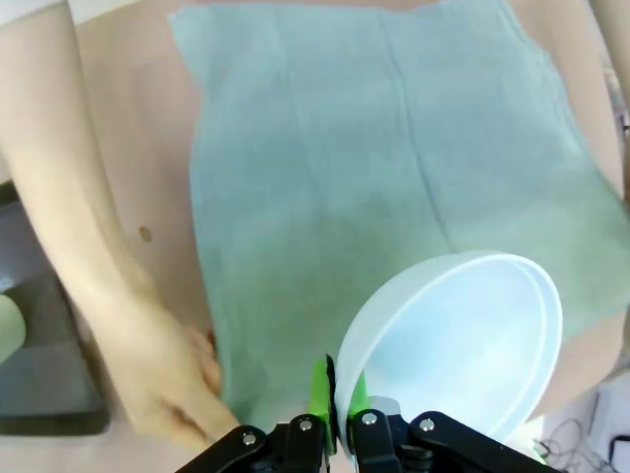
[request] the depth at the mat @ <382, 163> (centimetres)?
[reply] I'd estimate 34.1 centimetres.
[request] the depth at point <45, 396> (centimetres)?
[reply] I'd estimate 31.4 centimetres.
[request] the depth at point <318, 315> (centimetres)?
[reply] I'd estimate 33.9 centimetres.
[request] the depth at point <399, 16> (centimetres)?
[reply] I'd estimate 34.9 centimetres.
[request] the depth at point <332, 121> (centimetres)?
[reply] I'd estimate 33.3 centimetres.
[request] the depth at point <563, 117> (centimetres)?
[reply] I'd estimate 36.9 centimetres.
